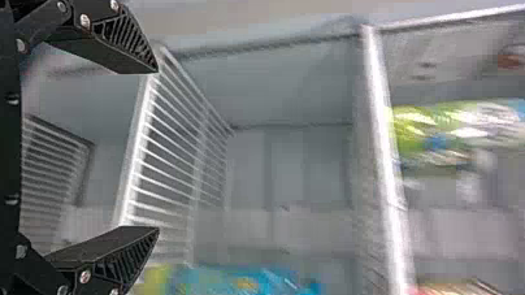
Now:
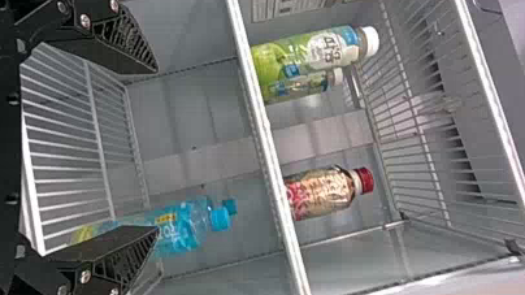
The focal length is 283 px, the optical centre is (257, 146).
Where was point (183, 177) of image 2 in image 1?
[268, 237]
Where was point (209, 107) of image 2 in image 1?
[310, 168]
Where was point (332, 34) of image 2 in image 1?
[503, 107]
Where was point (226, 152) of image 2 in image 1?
[319, 222]
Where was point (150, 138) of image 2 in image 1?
[242, 187]
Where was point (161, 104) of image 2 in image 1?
[262, 156]
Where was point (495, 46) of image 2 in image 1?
out of view
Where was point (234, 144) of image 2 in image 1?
[329, 215]
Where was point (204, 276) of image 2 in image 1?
out of view
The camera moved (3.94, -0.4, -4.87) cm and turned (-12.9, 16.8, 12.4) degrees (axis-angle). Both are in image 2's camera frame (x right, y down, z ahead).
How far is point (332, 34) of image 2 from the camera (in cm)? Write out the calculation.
In image 1: (503, 107)
Lens distortion: small
With the camera's turn undone = (503, 107) rotated by (12.9, -16.8, -12.4) degrees = (378, 13)
Shift in x = 378 - 332 = 46 px
Pixels from centre = 378 - 257 = 121 px
Depth = (focal length · move right - pixels from centre · move ahead) / shift = (283 · 3.94 - 121 · (-4.87)) / 46 = (1115.02 - (-589.27)) / 46 = 1704.29 / 46 = 37.0 cm
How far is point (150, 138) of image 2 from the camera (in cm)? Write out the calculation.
In image 1: (242, 187)
Lens distortion: small
With the camera's turn undone = (242, 187) rotated by (12.9, -16.8, -12.4) degrees = (159, 135)
Shift in x = 159 - 150 = 9 px, too small to triangulate
Depth ≈ 69.0 cm
